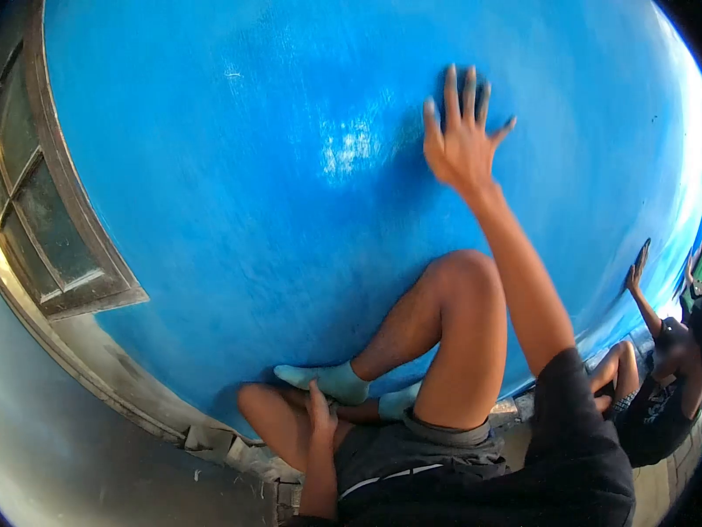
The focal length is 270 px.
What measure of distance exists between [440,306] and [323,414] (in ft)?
1.069

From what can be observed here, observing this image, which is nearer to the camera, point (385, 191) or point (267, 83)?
point (267, 83)

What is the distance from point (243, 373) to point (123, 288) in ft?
1.276

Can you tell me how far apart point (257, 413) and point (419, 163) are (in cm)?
64.2

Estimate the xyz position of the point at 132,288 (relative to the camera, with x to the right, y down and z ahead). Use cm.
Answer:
(-48.9, 5.6, 45.8)

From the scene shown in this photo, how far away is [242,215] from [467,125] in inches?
13.63

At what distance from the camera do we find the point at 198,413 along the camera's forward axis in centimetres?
85.7

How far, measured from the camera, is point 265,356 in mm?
597

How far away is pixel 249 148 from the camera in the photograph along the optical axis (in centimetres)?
32.1

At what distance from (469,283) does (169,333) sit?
2.198ft

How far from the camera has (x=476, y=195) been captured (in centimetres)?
29.1

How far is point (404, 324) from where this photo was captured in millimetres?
469

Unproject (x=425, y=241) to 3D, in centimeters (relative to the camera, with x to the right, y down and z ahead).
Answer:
(12.4, -3.7, 43.3)

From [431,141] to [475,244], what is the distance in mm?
210

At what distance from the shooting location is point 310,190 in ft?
1.221

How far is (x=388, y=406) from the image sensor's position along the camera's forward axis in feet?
1.833

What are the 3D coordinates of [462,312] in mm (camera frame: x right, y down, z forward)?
(161, 69, 362)

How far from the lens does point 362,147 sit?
33.7cm

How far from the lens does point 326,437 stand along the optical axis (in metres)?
0.461
